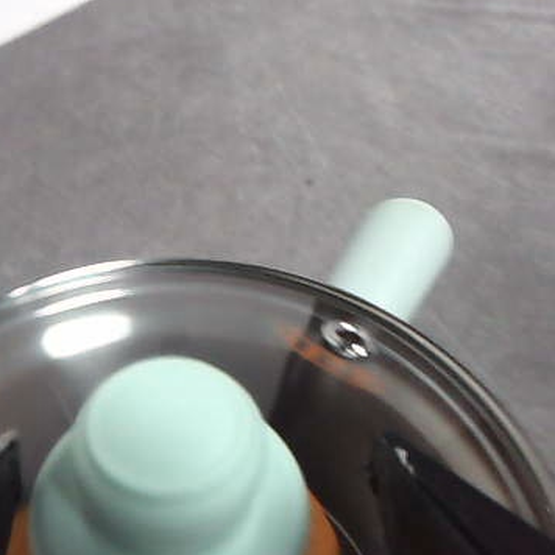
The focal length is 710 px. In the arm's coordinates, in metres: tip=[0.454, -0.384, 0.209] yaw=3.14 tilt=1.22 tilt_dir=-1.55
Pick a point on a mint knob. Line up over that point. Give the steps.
Mint knob: at (166, 498)
Going straight down, the gripper lands at: (203, 457)
Gap right in the picture ≈ -0.005 m
Gap up in the picture ≈ -0.015 m
Picture right, in the arm's axes = (cos(yaw), sin(yaw)) = (cos(3.14), sin(3.14)) = (-1.000, 0.002)
Picture up, in the arm's axes = (-sin(yaw), cos(yaw)) = (-0.002, -1.000)
Move = gap right * picture right + gap up * picture up = -0.005 * (-1.000, 0.002) + (-0.015) * (-0.002, -1.000) = (0.005, 0.015) m
New position = tip + move = (0.454, -0.384) + (0.005, 0.015) = (0.459, -0.369) m
Length of the move = sqrt(0.005^2 + 0.015^2) = 0.016 m
Lined up before moving (within 0.02 m)? 0.016 < 0.02, so yes
